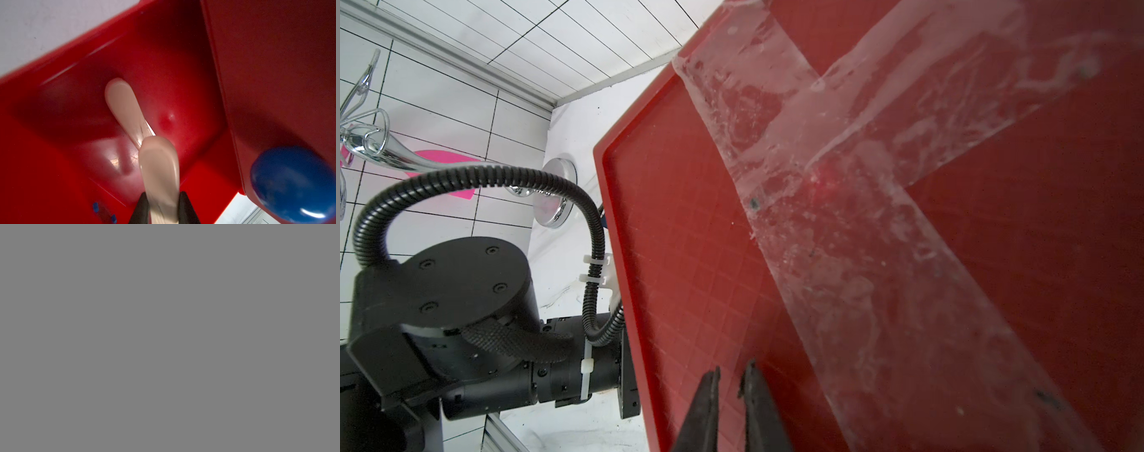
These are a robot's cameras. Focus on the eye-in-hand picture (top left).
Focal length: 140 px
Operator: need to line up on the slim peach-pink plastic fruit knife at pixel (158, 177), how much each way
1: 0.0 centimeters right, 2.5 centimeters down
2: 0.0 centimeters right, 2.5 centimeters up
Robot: 2: 0.0 centimeters right, 2.5 centimeters up
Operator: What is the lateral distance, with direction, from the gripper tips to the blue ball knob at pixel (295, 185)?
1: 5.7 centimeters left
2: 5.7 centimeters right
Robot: 2: 5.7 centimeters right
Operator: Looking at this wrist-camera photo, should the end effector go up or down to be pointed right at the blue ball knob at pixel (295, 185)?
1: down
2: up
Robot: 2: up
